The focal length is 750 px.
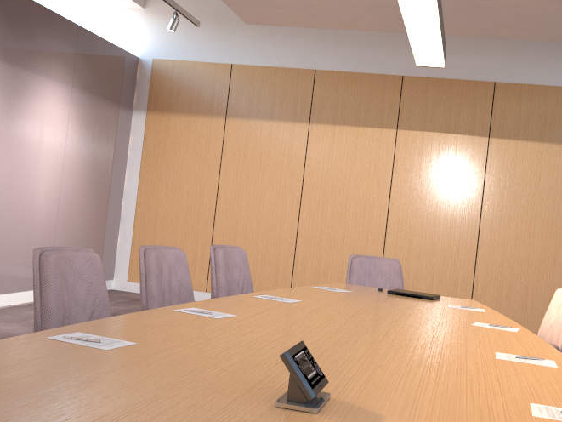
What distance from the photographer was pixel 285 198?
30.7ft

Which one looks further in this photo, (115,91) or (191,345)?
(115,91)

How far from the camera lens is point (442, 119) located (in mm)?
8925

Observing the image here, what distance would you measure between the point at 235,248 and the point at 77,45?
4.11 m

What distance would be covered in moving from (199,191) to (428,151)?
291 cm

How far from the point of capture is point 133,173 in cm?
986

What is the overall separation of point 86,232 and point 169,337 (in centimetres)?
669

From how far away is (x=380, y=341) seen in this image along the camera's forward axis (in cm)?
304

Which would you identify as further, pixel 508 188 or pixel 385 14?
pixel 508 188

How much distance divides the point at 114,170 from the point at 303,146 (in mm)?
2412

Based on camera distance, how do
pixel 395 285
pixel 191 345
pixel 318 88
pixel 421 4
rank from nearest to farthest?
1. pixel 191 345
2. pixel 421 4
3. pixel 395 285
4. pixel 318 88

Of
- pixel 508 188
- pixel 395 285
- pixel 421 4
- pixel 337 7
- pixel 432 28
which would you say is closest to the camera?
pixel 421 4

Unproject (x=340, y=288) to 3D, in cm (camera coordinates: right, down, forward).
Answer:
(41, 54, 520)

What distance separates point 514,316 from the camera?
866 cm

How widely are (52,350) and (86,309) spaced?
4.40 ft

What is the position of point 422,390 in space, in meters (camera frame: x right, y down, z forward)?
(0.42, 0.53, 2.21)

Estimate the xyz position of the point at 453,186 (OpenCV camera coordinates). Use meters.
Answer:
(2.04, -0.29, 8.87)

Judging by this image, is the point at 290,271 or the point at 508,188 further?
the point at 290,271

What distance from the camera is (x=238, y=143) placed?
31.2ft

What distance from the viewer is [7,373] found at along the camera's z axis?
1.90m

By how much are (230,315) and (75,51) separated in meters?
5.86

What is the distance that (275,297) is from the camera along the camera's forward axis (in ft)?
13.9

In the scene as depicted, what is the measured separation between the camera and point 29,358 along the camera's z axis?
2.08m
